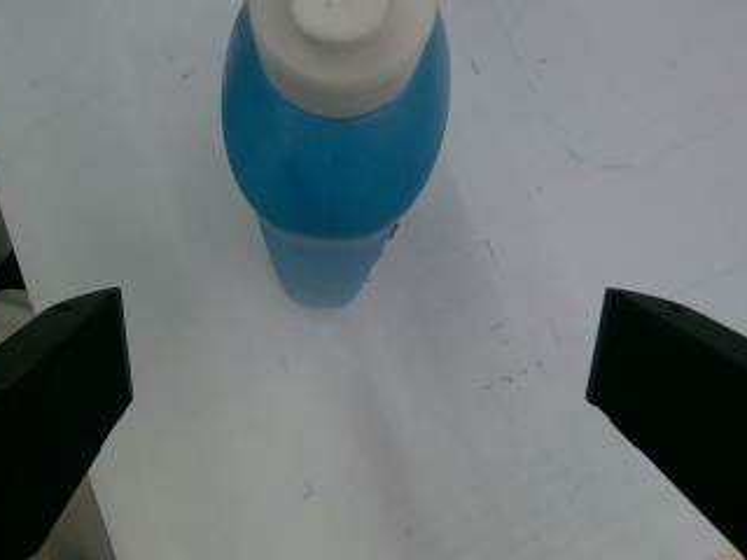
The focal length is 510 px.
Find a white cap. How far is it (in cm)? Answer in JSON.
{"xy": [341, 47], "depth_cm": 7.7}
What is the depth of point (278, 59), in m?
0.083
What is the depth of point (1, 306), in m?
0.423
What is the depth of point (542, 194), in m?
0.276
